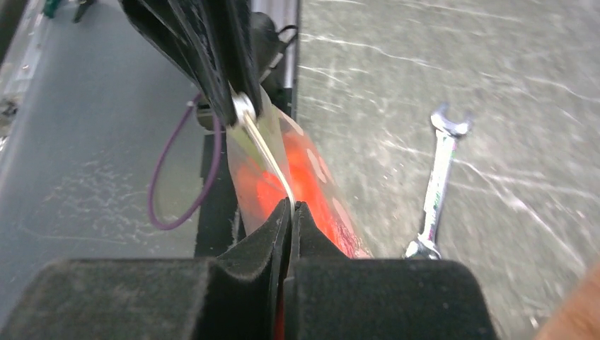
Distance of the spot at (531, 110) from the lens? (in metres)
The spot at (531, 110) sits about 0.378 metres away.
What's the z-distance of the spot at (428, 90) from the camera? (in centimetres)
Looks like 41.3 centimetres.
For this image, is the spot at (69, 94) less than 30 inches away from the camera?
Yes.
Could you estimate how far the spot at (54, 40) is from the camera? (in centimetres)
59.5 centimetres, roughly.
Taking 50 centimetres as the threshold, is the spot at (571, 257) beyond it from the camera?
No.
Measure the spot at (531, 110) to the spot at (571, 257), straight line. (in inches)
It comes to 6.9 inches.
